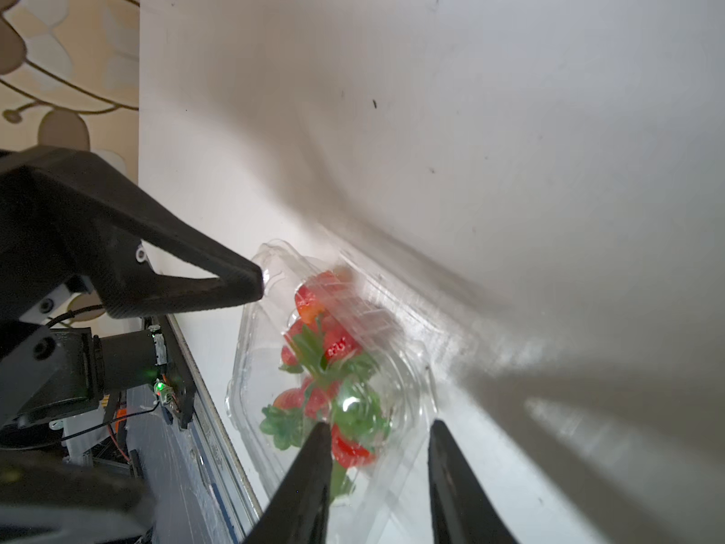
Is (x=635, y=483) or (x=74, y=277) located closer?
(x=635, y=483)

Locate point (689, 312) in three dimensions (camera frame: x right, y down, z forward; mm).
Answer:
(74, 9, 67)

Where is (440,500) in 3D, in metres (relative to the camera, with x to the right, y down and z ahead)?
(0.020, 0.055, 0.079)

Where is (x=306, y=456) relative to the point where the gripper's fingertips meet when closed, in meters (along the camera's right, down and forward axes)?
(-0.017, -0.005, -0.016)

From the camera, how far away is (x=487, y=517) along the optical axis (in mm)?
61

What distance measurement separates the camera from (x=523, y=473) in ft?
0.319

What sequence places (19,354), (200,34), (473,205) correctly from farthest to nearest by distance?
(200,34) → (19,354) → (473,205)

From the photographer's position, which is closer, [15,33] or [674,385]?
[674,385]

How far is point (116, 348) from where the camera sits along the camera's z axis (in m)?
0.372

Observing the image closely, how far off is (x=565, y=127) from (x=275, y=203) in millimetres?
146

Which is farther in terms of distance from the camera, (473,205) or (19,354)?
(19,354)

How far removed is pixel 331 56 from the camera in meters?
0.138

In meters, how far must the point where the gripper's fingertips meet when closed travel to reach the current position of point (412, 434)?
0.037

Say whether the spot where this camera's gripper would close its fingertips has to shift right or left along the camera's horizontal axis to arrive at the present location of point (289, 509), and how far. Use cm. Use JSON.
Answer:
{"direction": "left", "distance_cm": 1.8}

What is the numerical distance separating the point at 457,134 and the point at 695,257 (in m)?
0.067

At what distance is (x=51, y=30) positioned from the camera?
1.472ft

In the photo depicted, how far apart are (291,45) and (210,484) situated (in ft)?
1.228

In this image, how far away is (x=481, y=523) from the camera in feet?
0.198

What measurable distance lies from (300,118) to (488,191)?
4.26 inches

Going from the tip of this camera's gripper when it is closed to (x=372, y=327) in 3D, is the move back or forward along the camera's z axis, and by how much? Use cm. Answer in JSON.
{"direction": "forward", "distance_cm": 3.1}

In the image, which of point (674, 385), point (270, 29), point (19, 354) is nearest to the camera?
point (674, 385)

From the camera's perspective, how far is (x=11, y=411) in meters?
0.122

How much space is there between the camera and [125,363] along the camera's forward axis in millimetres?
373

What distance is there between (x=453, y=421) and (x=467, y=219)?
6.9cm

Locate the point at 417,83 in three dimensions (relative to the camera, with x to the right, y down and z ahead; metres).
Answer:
(0.020, -0.063, 0.109)

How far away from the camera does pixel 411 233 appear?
0.116 metres

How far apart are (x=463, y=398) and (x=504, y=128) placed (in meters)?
0.085
